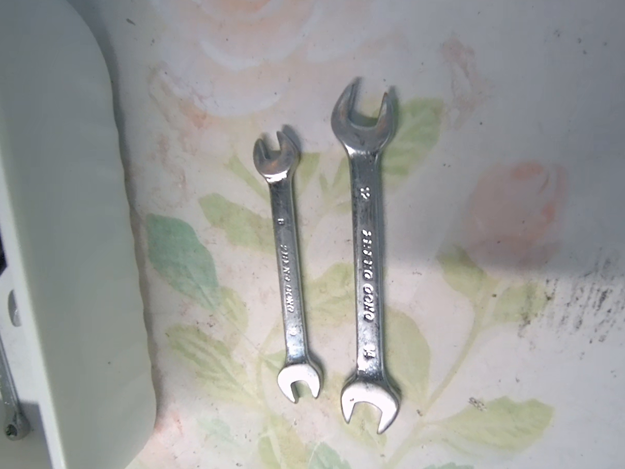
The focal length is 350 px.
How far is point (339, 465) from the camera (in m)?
0.193
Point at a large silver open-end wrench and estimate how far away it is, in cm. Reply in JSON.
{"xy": [370, 387], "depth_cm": 17.4}
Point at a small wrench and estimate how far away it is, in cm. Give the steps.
Position in the image: (277, 167)
Edge pixels: (276, 155), (300, 381)
Size in pixels = √((300 − 276)² + (381 − 155)²) = 227 px
Real size ≈ 10.4 cm
Distance = focal length × real size / size in pixels = 350 × 10.4 / 227 = 16.0 cm
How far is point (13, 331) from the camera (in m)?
0.201
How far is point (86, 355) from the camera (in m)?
0.141
